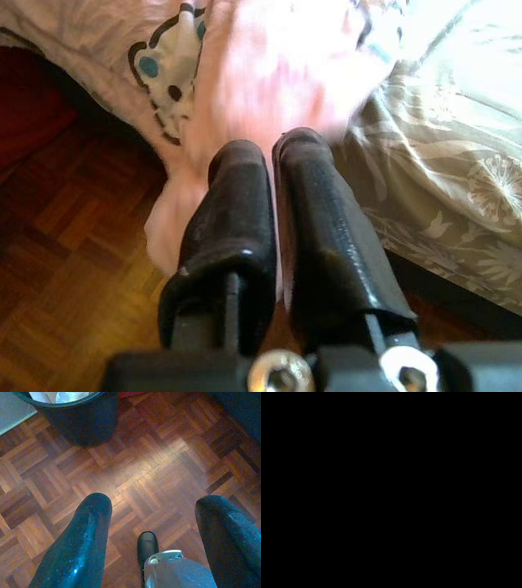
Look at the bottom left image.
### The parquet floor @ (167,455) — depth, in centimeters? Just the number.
69.3

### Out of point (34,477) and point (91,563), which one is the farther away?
point (34,477)

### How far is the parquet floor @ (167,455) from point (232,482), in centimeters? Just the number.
25.0

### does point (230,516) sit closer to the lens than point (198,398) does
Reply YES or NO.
YES.

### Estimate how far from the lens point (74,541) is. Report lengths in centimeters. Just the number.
6.2

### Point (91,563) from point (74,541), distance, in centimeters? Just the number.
0.9

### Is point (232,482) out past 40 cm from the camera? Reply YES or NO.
YES.

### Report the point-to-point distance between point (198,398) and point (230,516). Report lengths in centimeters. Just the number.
79.7

